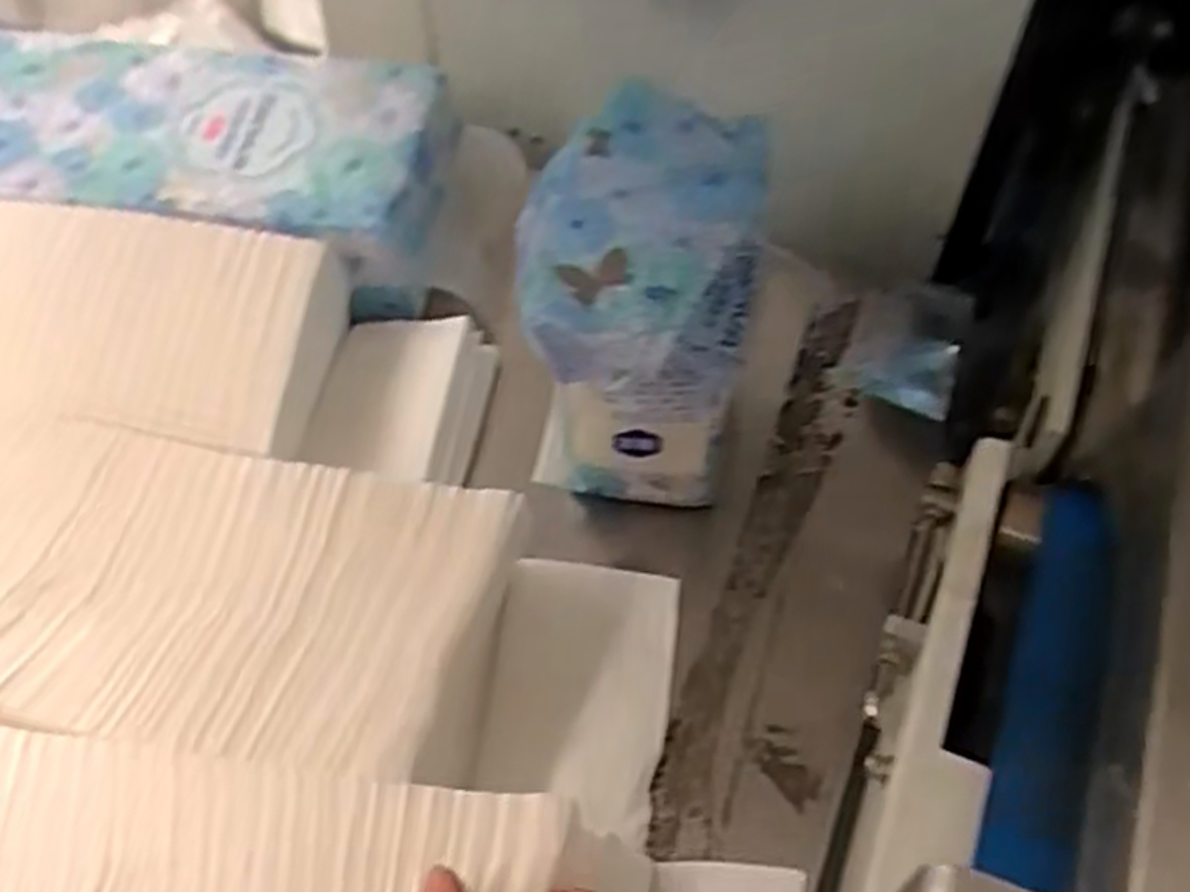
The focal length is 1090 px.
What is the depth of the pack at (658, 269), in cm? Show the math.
Opposite edges: (664, 89), (597, 497)
True size ~ 22.6 cm
Size in pixels = sqrt((664 - 597)**2 + (497 - 89)**2) = 413 px
Depth = focal length * true size / size in pixels = 1090 * 22.6 / 413 = 59.6 cm
